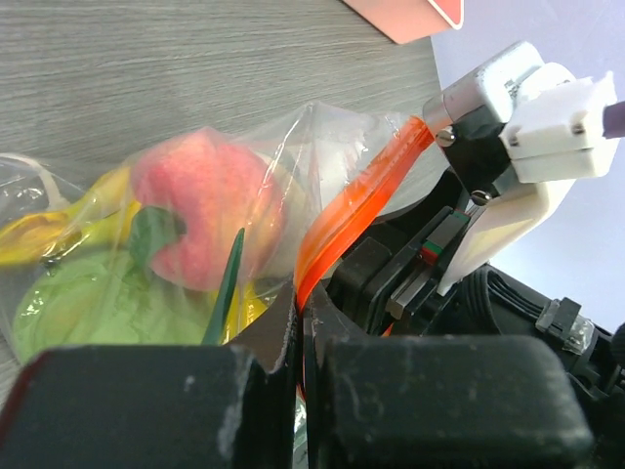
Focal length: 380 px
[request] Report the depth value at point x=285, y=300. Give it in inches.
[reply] 4.5
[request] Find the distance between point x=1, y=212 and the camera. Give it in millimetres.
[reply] 212
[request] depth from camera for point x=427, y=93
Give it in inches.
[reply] 22.9
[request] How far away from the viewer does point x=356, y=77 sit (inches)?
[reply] 17.9
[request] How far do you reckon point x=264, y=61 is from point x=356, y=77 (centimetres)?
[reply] 14.3
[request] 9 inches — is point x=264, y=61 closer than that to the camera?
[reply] No
